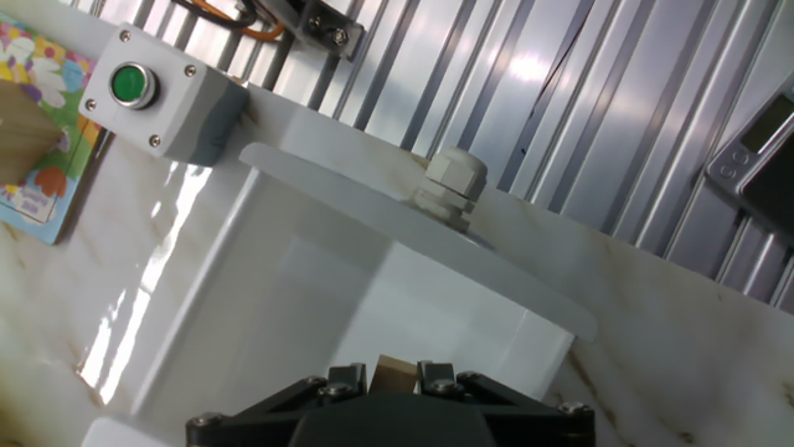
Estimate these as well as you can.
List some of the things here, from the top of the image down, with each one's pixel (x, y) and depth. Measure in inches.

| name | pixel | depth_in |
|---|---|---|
| black metal bracket | [316, 24] | 16.1 |
| colorful floral book | [56, 77] | 17.6 |
| light wooden block | [27, 133] | 16.3 |
| black digital scale | [756, 169] | 15.1 |

